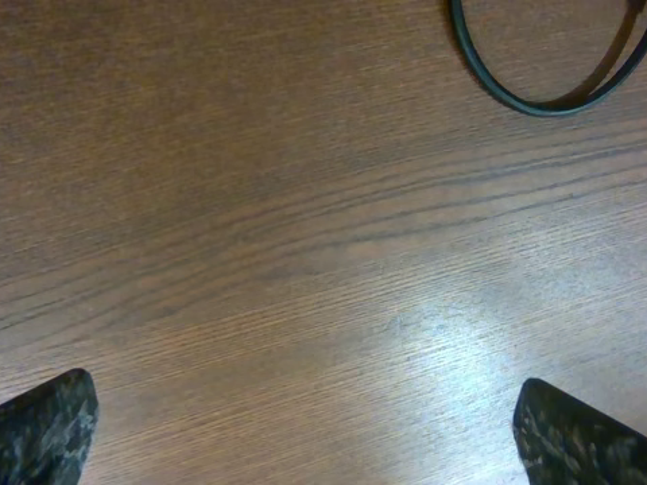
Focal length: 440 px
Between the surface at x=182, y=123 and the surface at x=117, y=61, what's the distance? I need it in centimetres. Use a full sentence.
In the real scene, the surface at x=182, y=123 and the surface at x=117, y=61 are separated by 3.3 cm, point to point.
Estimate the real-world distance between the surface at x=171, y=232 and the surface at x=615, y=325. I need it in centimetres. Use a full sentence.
The vector from the surface at x=171, y=232 to the surface at x=615, y=325 has a length of 27.0 cm.
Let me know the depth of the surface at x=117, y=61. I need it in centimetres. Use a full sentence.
From the viewpoint of this photo, the surface at x=117, y=61 is 16.8 cm away.
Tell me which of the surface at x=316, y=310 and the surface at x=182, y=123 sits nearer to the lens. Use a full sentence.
Of the surface at x=316, y=310 and the surface at x=182, y=123, the shallower in depth is the surface at x=182, y=123.
